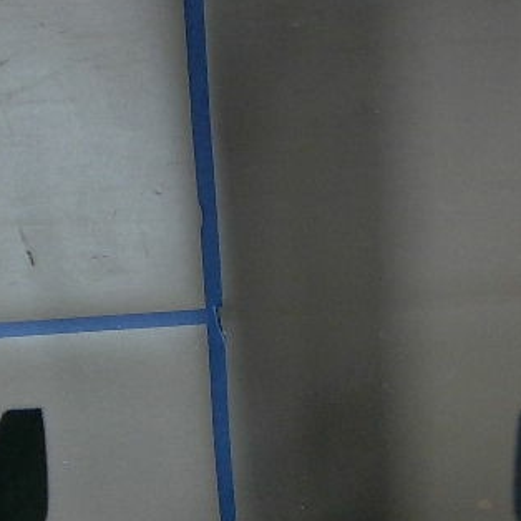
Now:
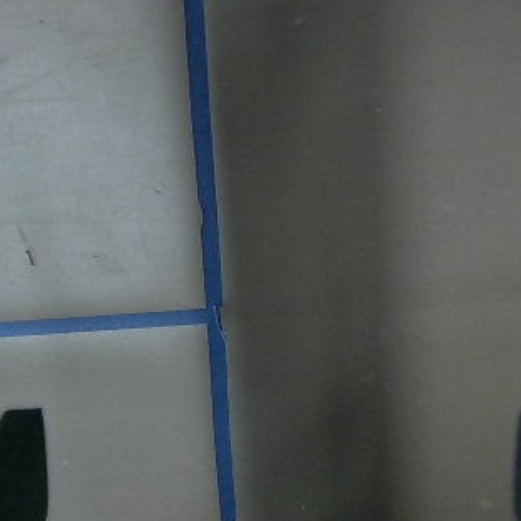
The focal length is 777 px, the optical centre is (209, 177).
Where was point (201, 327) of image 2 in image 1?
[201, 328]
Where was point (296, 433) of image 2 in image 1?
[295, 434]
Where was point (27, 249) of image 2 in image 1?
[28, 250]
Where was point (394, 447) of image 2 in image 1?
[393, 447]
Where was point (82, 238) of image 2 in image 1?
[82, 238]
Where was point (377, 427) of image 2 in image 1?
[376, 427]
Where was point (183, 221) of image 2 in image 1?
[183, 222]
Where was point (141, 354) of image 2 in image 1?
[141, 354]
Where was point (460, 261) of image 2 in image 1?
[459, 262]
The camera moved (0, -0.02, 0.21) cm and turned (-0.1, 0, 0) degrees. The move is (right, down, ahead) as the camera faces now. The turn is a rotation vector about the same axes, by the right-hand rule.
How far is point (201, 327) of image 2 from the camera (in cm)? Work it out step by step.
In image 1: (201, 328)
Lens distortion: small
Corrected for the turn = (201, 328) rotated by (0.1, 0, 0) degrees = (201, 327)
Disparity in x = 201 − 201 = 0 px, too small to triangulate
Depth ≈ 46.2 cm
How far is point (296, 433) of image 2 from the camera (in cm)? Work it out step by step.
In image 1: (295, 434)
Lens distortion: small
Corrected for the turn = (295, 434) rotated by (0.1, 0, 0) degrees = (295, 432)
Disparity in x = 295 − 296 = -1 px, too small to triangulate
Depth ≈ 48.9 cm
